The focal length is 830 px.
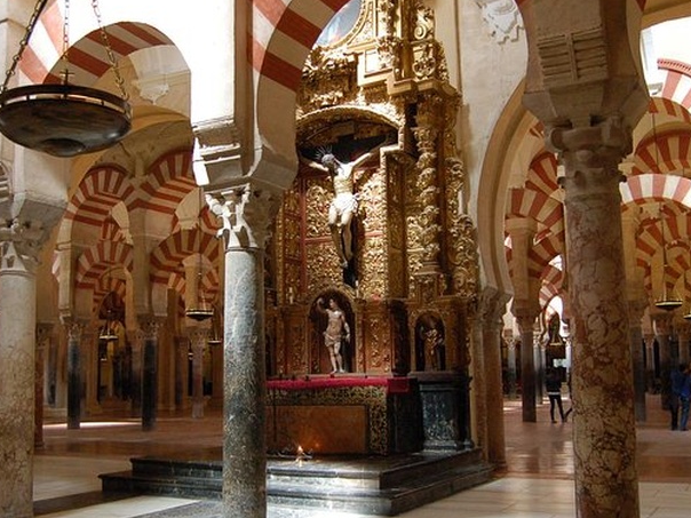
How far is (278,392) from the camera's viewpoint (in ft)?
26.0

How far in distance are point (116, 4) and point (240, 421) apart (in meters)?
2.94

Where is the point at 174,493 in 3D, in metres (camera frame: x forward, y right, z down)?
(6.77, -1.40, 1.92)

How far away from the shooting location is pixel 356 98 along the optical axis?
8.30m

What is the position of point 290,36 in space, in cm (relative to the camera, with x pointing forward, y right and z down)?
(503, -34, -136)

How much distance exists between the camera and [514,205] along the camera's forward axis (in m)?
12.8

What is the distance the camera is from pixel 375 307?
314 inches

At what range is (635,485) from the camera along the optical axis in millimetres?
3282

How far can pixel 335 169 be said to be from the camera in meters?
8.30

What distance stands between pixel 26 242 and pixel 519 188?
8027 mm

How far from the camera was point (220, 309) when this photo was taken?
20.1 m

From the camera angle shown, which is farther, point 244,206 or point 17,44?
point 17,44

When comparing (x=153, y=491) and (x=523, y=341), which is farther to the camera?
(x=523, y=341)

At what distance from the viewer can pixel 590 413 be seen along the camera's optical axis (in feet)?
10.9

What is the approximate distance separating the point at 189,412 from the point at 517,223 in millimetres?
8875

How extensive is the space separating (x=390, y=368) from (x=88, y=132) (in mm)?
4111

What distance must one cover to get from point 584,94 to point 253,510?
109 inches

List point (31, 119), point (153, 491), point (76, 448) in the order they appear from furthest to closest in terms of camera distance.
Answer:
point (76, 448) > point (153, 491) > point (31, 119)

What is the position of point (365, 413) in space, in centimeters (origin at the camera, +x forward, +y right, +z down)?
(750, 18, 140)

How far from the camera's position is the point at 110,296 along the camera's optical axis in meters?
24.4

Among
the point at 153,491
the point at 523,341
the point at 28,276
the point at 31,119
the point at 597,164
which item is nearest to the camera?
the point at 597,164

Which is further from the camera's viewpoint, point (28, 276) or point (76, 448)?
point (76, 448)

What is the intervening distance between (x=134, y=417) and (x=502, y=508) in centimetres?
1253
